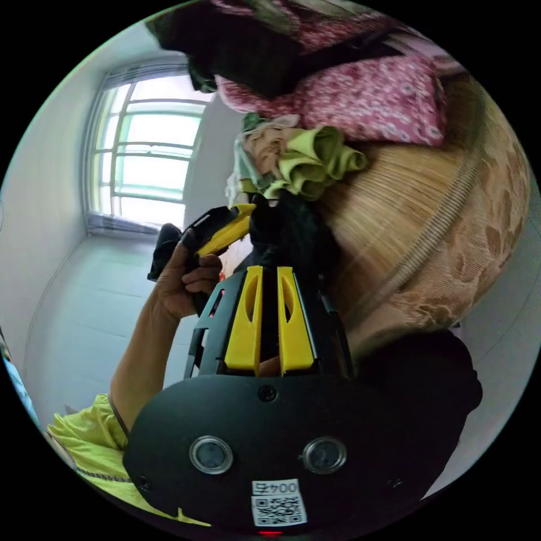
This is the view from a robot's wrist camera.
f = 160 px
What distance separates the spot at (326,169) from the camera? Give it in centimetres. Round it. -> Around 18 cm.
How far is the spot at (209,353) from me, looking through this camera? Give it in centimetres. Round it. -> Its depth is about 6 cm.
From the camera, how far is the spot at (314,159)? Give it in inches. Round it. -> Approximately 7 in.
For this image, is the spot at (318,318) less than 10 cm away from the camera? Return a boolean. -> true
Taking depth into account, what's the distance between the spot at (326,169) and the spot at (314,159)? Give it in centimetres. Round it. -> Close to 2 cm.
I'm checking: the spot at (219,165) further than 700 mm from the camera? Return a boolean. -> true
